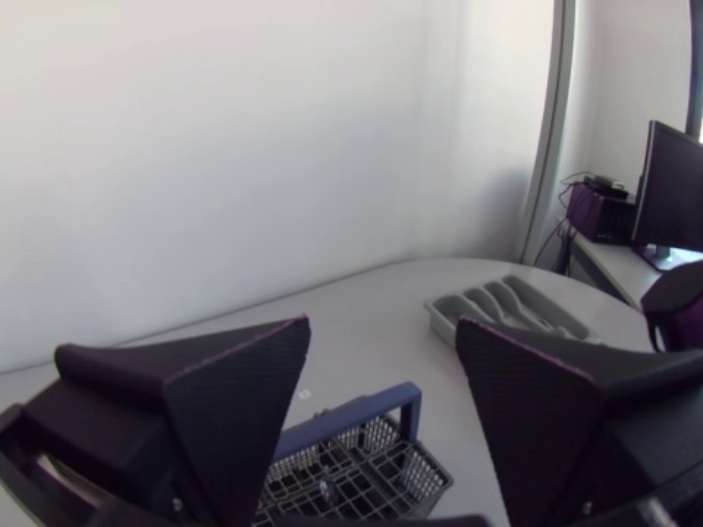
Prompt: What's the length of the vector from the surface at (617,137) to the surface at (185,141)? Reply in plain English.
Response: The surface at (617,137) and the surface at (185,141) sit about 225.8 cm from each other.

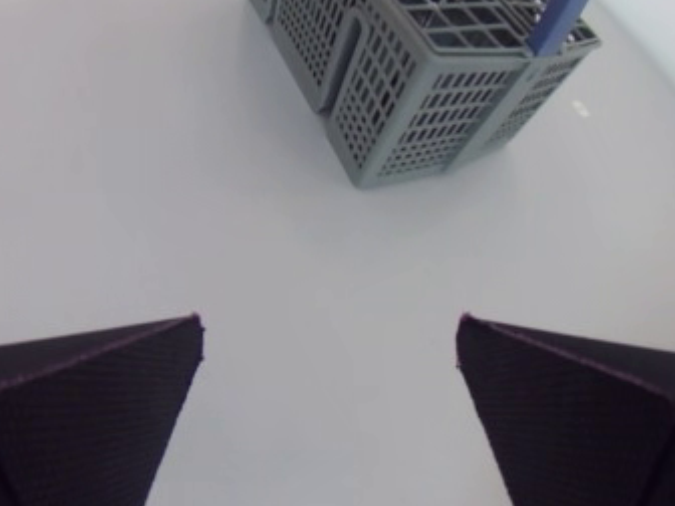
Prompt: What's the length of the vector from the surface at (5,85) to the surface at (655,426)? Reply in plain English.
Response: The surface at (5,85) and the surface at (655,426) sit about 36.9 cm from each other.

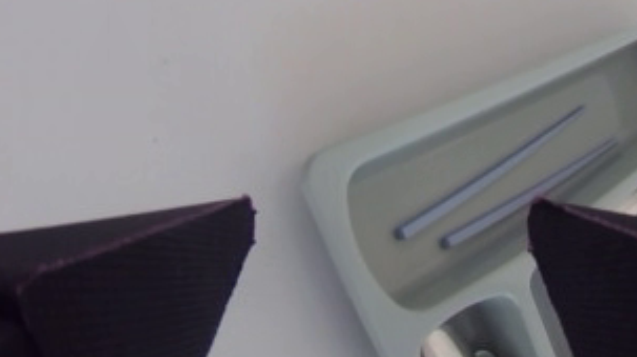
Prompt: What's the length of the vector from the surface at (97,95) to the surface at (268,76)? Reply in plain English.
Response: The surface at (97,95) and the surface at (268,76) sit about 8.5 cm from each other.

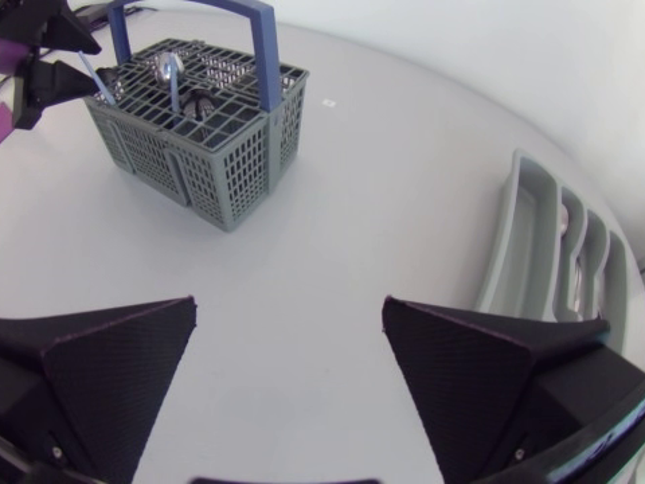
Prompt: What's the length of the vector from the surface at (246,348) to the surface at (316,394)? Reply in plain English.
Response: The surface at (246,348) and the surface at (316,394) sit about 7.3 cm from each other.

